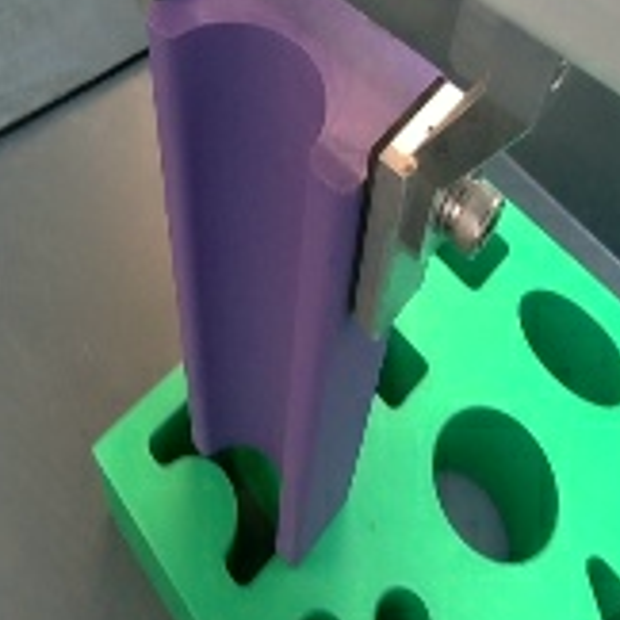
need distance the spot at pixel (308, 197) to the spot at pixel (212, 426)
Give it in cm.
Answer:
Approximately 12.7 centimeters.
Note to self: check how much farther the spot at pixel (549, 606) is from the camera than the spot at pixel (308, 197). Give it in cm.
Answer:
Approximately 12.3 centimeters.
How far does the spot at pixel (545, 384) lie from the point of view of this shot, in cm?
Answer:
Approximately 28.2 centimeters.
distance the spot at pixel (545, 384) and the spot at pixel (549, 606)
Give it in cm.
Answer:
Approximately 7.7 centimeters.
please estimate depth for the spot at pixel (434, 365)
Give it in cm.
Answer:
Approximately 27.9 centimeters.
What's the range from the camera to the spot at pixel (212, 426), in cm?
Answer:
Approximately 22.4 centimeters.
